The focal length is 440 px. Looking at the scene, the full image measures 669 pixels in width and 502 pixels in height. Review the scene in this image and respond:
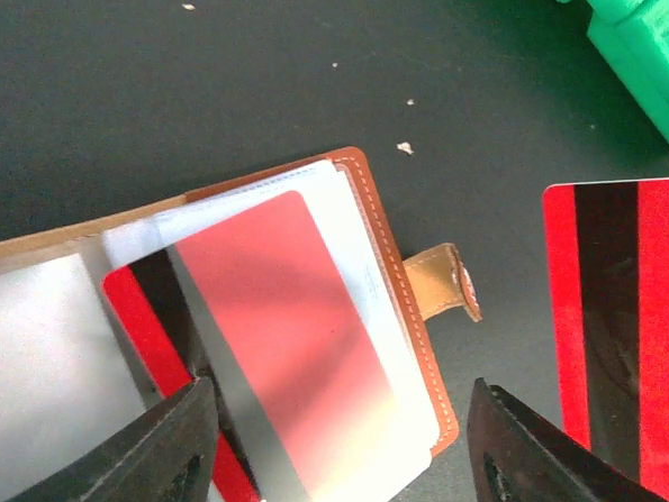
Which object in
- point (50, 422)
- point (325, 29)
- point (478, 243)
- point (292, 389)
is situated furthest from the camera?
point (478, 243)

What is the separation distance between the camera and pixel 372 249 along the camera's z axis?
5.23 inches

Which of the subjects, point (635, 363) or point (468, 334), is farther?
point (468, 334)

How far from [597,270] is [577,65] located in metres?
0.166

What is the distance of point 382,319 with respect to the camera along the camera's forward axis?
0.132 m

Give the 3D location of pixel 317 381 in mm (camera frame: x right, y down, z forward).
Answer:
(-4, 34, 115)

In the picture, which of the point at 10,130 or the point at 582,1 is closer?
the point at 10,130

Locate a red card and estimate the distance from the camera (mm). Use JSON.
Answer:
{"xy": [278, 331], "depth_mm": 111}

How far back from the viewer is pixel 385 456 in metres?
0.128

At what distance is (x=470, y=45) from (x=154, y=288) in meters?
0.155

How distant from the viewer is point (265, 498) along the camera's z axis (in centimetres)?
10.6

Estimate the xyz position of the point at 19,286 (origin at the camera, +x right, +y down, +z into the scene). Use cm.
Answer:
(-6.5, 0.7, 9.1)

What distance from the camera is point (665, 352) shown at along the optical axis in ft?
0.302

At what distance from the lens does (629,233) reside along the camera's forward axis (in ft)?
0.290

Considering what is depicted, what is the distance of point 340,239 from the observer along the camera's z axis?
0.127 metres

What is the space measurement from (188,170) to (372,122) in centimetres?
6.5

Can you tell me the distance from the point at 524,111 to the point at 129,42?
156mm

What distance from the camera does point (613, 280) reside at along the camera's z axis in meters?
0.093
